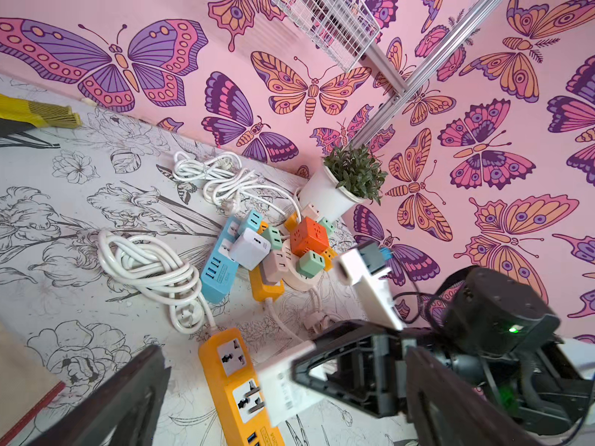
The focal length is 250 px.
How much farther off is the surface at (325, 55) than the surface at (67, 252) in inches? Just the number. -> 13.1
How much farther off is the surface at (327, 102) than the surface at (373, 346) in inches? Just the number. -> 19.7
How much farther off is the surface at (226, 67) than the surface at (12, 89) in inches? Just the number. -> 6.8
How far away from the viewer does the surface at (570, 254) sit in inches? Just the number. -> 22.3
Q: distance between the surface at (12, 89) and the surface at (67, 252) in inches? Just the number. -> 11.2
